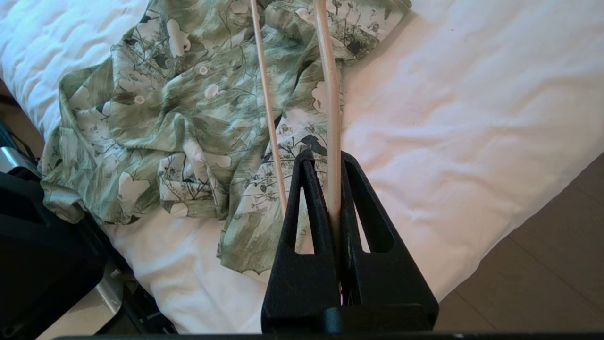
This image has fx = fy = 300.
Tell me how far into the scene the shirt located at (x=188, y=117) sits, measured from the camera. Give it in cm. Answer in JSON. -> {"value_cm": 37}
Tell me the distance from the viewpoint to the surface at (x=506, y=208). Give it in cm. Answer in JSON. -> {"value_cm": 31}
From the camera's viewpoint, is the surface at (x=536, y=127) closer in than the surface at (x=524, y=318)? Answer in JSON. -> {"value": true}
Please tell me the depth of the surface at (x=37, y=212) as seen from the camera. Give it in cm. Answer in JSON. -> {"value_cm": 42}
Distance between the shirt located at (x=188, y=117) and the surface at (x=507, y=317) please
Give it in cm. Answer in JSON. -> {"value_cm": 89}
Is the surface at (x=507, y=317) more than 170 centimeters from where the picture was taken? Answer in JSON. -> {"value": false}
